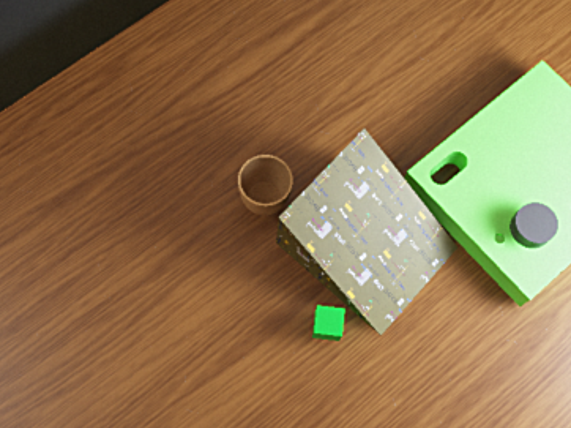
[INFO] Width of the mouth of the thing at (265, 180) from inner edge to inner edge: 5.2 centimetres
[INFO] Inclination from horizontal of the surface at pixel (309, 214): 31 deg
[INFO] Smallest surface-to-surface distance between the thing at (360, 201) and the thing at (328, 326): 1.1 centimetres
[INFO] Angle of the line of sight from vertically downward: 19 deg
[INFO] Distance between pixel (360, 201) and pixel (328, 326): 13.2 centimetres
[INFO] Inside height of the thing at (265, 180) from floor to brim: 5.3 centimetres
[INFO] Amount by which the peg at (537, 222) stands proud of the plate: 2.1 centimetres
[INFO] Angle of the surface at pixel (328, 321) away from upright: 90 deg
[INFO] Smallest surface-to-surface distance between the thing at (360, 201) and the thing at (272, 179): 1.5 centimetres
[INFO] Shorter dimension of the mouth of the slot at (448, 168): 2.3 centimetres
